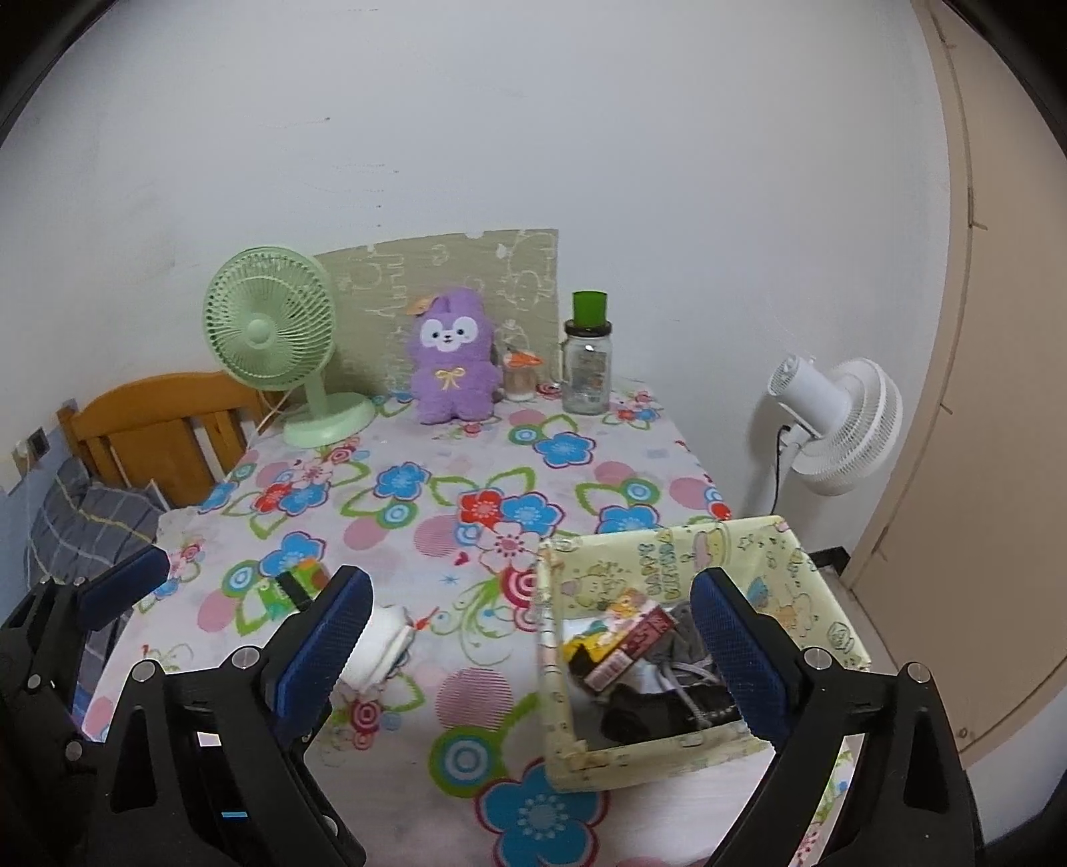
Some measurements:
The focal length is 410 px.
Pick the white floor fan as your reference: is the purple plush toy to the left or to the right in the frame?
Left
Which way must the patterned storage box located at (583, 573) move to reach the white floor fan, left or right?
Right
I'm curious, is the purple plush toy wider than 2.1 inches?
Yep
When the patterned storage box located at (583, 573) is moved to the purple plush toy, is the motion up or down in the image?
Up
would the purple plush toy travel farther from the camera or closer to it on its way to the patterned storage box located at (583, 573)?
Closer
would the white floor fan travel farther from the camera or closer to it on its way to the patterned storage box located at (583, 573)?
Closer
